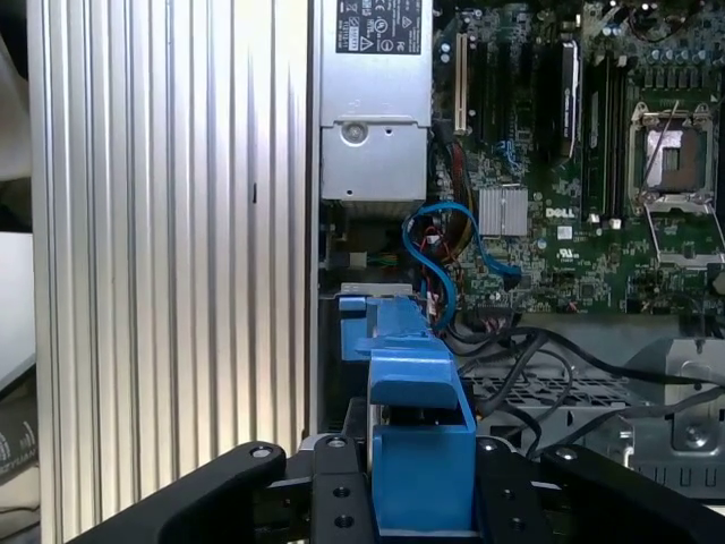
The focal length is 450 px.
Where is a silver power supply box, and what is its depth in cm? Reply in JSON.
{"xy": [376, 40], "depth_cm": 26.0}
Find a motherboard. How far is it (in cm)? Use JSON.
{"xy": [595, 127], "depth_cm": 38.9}
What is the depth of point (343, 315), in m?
0.277
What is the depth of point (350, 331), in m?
0.277
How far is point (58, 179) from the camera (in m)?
0.425
